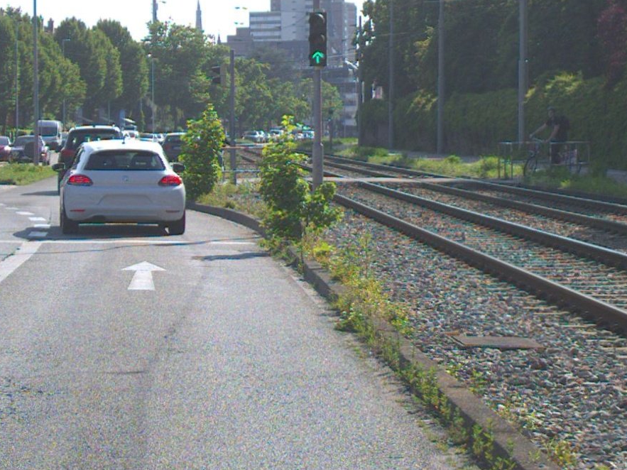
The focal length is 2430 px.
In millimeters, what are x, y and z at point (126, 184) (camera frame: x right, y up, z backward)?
(-2649, 716, -34334)

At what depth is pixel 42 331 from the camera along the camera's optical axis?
748 inches

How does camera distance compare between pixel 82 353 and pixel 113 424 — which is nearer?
pixel 113 424

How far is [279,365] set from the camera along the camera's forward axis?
16.7 meters

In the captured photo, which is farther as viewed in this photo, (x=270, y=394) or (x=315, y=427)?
(x=270, y=394)

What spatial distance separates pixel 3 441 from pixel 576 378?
437 cm

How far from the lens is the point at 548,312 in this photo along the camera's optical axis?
21.3 meters

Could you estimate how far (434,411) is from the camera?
13971 millimetres

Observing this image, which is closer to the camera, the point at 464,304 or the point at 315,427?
the point at 315,427

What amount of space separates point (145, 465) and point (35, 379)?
4.09 m

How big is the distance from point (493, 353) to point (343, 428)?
4.01 m

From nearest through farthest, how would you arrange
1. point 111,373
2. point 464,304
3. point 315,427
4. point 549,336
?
point 315,427 < point 111,373 < point 549,336 < point 464,304

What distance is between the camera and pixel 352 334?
19267 mm

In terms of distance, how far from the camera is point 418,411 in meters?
14.2

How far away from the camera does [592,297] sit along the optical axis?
78.0 ft

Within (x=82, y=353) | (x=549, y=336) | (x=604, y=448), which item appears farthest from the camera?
(x=549, y=336)

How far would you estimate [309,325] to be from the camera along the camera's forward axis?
1996cm

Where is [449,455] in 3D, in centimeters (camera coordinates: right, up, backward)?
(67, -109, -1215)

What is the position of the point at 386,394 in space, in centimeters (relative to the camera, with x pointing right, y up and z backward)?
(45, -97, -1495)

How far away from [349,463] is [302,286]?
13538mm

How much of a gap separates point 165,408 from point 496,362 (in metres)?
3.27

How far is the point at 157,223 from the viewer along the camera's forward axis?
34.3m

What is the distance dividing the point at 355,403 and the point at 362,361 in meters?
2.63
